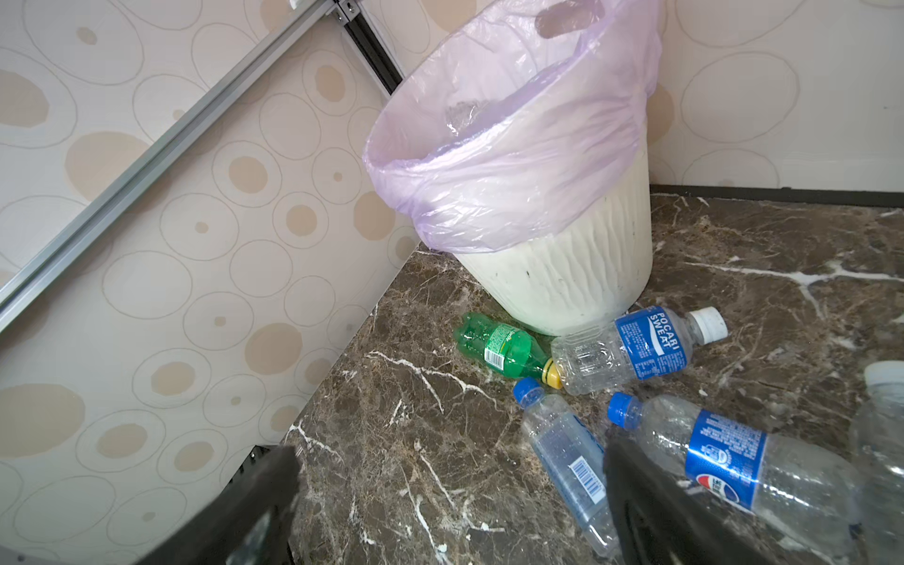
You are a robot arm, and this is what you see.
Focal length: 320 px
versus the green bottle near x=500, y=344, the Pepsi-labelled bottle near x=733, y=455 in camera depth: closer
In the image, the sideways direction toward the barcode bottle near x=568, y=455 for the gripper is right.
The sideways direction that takes the gripper away from the Pepsi-labelled bottle near x=733, y=455 is left.
